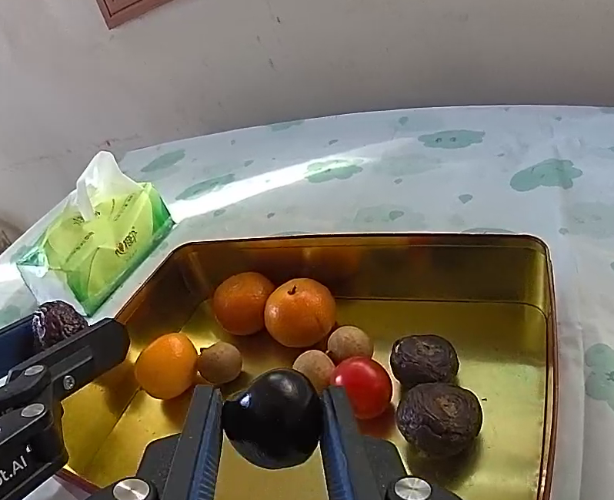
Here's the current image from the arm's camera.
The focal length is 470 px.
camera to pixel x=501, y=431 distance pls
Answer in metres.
0.194 m
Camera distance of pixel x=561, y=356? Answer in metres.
0.213 m
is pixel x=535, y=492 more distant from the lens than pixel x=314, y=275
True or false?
False
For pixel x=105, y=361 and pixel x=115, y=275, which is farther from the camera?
Pixel x=115, y=275
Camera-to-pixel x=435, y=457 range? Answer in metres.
0.182 m
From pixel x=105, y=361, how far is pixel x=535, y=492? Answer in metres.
0.184 m
